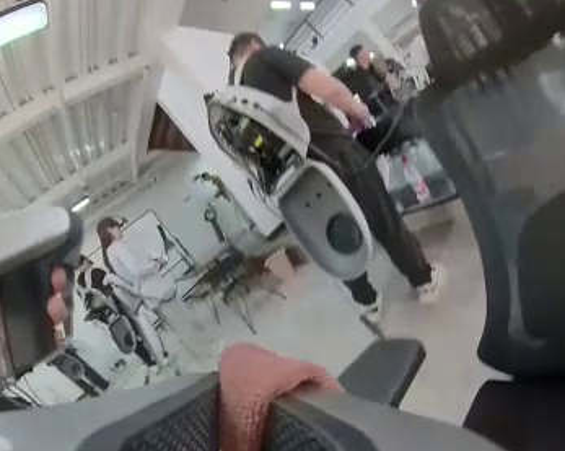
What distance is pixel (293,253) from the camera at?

107.5 inches.

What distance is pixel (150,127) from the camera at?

135.4 inches.

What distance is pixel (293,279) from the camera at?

99.6 inches.

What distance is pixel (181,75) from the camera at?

82.4 inches.

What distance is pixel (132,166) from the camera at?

161.0 inches.

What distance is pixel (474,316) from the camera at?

38.2 inches.

